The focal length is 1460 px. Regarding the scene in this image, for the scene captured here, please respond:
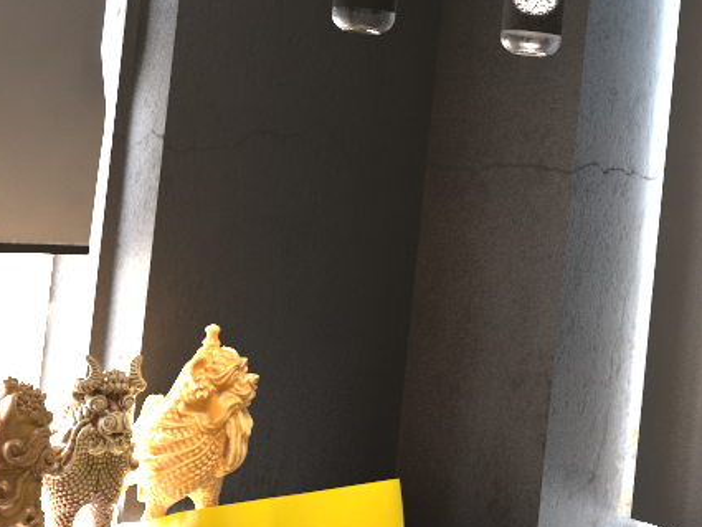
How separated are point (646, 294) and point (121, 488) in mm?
1926

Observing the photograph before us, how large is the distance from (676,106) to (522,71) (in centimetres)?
54

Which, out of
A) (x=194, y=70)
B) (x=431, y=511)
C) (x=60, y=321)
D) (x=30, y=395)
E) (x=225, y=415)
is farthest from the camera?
(x=431, y=511)

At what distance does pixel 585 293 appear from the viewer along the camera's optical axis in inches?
188

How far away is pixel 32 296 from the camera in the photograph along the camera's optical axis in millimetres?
4824

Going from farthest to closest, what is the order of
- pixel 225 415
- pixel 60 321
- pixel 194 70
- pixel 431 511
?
pixel 431 511 → pixel 60 321 → pixel 194 70 → pixel 225 415

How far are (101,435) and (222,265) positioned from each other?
87 cm

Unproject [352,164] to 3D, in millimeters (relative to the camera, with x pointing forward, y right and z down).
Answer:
(4962, 6, -337)

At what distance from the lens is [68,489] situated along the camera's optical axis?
13.1ft

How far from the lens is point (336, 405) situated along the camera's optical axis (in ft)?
16.6

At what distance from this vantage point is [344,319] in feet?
16.5

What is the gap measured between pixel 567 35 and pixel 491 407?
1257mm

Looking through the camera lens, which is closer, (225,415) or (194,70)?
(225,415)

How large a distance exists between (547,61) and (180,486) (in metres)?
1.79

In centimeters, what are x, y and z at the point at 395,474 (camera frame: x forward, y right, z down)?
(528, 16, 74)

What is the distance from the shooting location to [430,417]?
16.9 feet

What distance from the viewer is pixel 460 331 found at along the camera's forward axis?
199 inches

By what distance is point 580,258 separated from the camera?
4.75 metres

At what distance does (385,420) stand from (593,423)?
755 millimetres

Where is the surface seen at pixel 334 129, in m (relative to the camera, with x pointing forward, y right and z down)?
(4.89, -0.06, -0.45)

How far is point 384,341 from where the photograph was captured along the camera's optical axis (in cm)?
516

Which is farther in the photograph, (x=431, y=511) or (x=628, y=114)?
(x=431, y=511)

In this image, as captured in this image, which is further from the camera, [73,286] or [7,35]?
[73,286]
